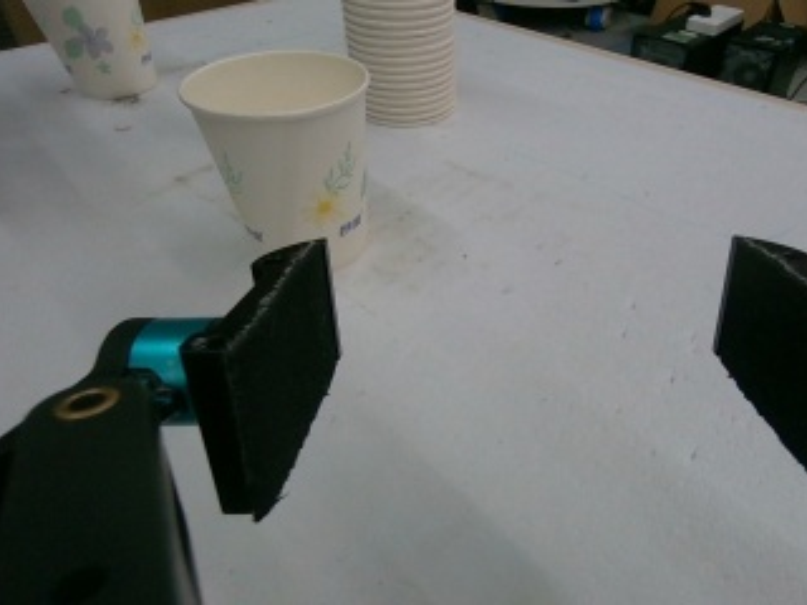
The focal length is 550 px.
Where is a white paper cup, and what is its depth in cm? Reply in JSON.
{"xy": [255, 86], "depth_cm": 23.6}
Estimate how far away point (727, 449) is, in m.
0.186
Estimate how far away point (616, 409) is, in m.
0.198
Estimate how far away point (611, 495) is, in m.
0.173
